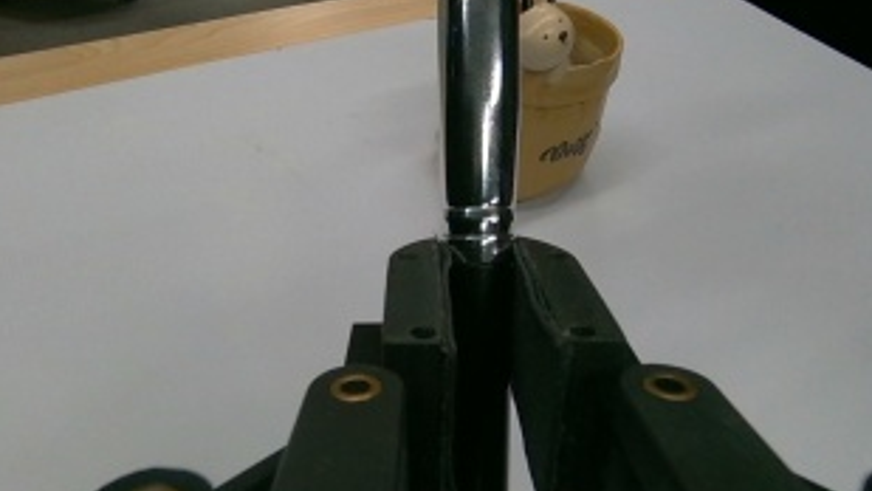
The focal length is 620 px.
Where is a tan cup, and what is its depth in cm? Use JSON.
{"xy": [562, 94], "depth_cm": 27.7}
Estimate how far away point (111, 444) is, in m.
0.218
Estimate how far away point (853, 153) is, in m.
0.381
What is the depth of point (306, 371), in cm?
24.5
